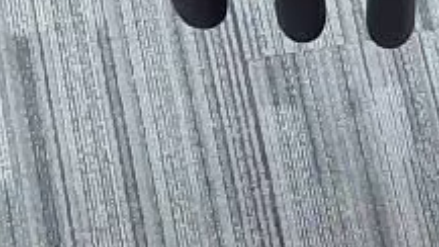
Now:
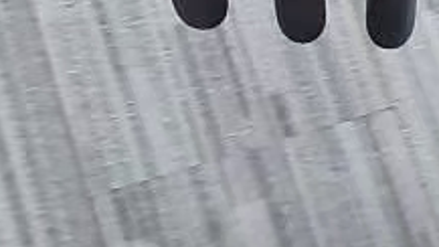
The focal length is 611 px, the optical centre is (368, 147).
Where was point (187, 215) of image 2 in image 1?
[329, 89]
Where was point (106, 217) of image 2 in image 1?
[258, 80]
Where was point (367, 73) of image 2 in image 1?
out of view
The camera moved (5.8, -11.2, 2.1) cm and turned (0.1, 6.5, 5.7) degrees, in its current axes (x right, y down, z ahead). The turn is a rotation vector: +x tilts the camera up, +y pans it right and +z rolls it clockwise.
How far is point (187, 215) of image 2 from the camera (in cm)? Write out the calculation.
Match in image 1: (329, 89)
Lens distortion: small
Without the rotation = (329, 89) rotated by (-0.1, -6.5, -5.7) degrees = (253, 97)
Shift in y = 97 - 215 = -118 px
Pixels from centre = 97 - 147 = -50 px
Depth = (focal length * move down - pixels from centre * move ahead) / shift = (611 * (-11.2) - (-50) * 2.1) / (-118) = (-6843.2 - (-105)) / (-118) = -6738.2 / (-118) = 57.1 cm
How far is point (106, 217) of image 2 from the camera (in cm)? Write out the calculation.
Match in image 1: (258, 80)
Lens distortion: small
Without the rotation = (258, 80) rotated by (-0.1, -6.5, -5.7) degrees = (178, 94)
Shift in y = 94 - 217 = -123 px
Pixels from centre = 94 - 147 = -53 px
Depth = (focal length * move down - pixels from centre * move ahead) / shift = (611 * (-11.2) - (-53) * 2.1) / (-123) = (-6843.2 - (-111.3)) / (-123) = -6731.9 / (-123) = 54.7 cm
